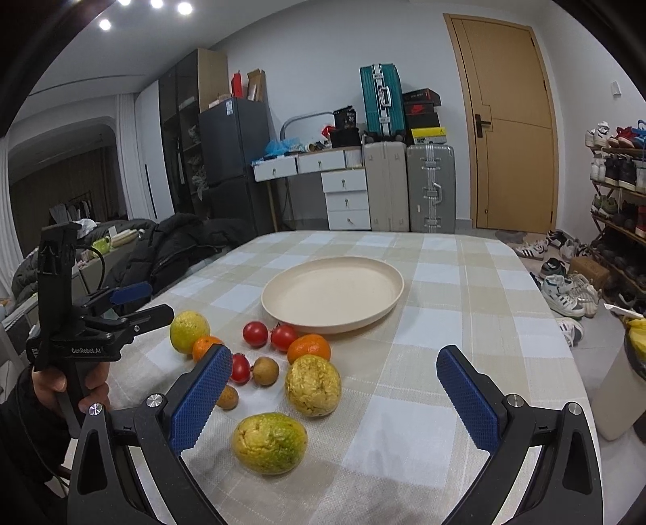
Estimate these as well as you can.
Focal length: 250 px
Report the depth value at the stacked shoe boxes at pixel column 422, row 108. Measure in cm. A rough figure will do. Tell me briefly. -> 148cm from the camera.
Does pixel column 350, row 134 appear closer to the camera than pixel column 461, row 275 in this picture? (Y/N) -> N
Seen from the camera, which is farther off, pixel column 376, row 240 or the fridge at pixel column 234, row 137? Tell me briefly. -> The fridge at pixel column 234, row 137.
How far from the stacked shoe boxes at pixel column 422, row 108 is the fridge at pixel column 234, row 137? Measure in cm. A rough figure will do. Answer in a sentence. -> The distance is about 165cm.
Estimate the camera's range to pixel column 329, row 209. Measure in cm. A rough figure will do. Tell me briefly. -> About 198cm.
